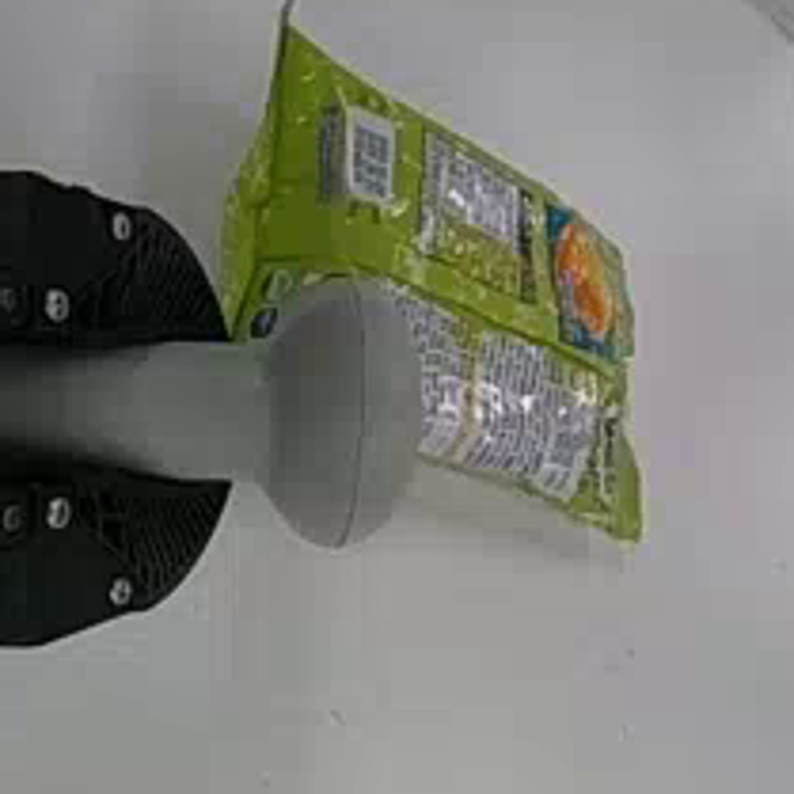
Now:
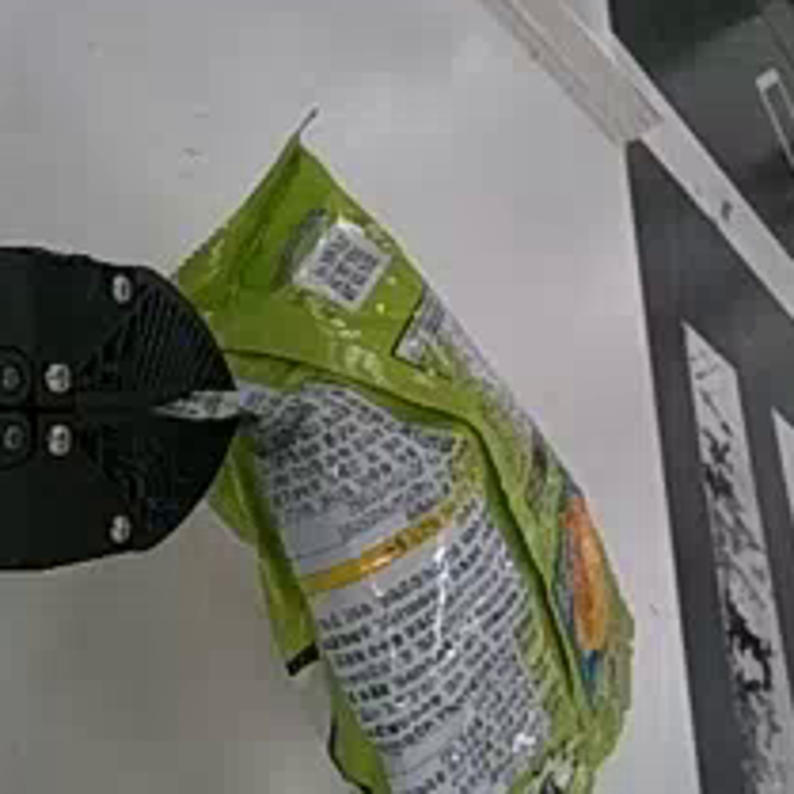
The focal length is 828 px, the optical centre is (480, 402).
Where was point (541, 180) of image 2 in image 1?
[709, 106]
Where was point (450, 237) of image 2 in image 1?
[620, 189]
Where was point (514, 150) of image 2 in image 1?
[683, 78]
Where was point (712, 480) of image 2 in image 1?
out of view
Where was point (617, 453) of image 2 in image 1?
[776, 383]
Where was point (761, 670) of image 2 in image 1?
out of view
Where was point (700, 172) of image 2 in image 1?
out of view
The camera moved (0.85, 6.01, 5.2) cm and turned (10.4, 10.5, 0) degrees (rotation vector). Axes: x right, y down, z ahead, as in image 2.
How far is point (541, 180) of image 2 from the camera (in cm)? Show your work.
Match in image 1: (709, 106)
Lens distortion: small
With the camera's turn undone = (709, 106) rotated by (-10.4, -10.5, 0) degrees = (545, 274)
Disparity in y = 274 - 180 = 94 px
Pixels from centre = 274 - 402 = -128 px
Depth = (focal length × move down - pixels from centre × move ahead) / disparity = (828 × 6.01 - (-128) × 5.2) / 94 = (4976.28 - (-665.6)) / 94 = 5641.88 / 94 = 60.0 cm
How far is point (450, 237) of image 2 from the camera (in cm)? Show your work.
Match in image 1: (620, 189)
Lens distortion: small
With the camera's turn undone = (620, 189) rotated by (-10.4, -10.5, 0) degrees = (465, 346)
Disparity in y = 346 - 237 = 109 px
Pixels from centre = 346 - 402 = -56 px
Depth = (focal length × move down - pixels from centre × move ahead) / disparity = (828 × 6.01 - (-56) × 5.2) / 109 = (4976.28 - (-291.2)) / 109 = 5267.48 / 109 = 48.3 cm
